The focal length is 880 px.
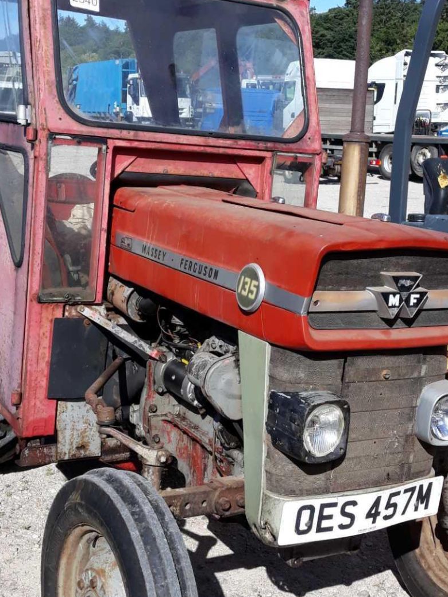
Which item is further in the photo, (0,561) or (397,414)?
(0,561)

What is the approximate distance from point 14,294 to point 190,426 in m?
0.90

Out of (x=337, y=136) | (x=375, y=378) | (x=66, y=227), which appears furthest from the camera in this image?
(x=337, y=136)

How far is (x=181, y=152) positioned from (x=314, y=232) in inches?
46.3

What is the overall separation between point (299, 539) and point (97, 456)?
4.24 ft

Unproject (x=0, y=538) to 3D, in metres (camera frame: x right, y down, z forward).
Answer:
(-0.97, 1.04, 3.87)

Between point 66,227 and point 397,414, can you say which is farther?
point 66,227

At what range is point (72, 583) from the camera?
2.94 meters

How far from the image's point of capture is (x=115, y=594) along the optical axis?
2.76m

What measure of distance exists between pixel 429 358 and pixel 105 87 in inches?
62.9

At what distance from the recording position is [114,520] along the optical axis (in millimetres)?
2613

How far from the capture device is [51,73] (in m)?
3.19

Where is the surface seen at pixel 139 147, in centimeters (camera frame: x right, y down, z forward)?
(-32, -58, 335)

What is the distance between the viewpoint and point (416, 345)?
260 centimetres

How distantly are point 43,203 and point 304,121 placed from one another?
122 cm

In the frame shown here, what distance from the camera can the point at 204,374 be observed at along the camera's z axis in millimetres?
2892

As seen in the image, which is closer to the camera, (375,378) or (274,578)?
(375,378)

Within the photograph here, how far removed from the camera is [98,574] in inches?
110

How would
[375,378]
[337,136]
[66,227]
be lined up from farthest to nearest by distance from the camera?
[337,136], [66,227], [375,378]

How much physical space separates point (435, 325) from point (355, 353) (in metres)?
0.29

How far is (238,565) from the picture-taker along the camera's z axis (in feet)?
12.3

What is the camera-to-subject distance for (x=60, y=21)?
3213 millimetres

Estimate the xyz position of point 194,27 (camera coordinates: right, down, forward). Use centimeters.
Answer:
(-12, -110, 353)
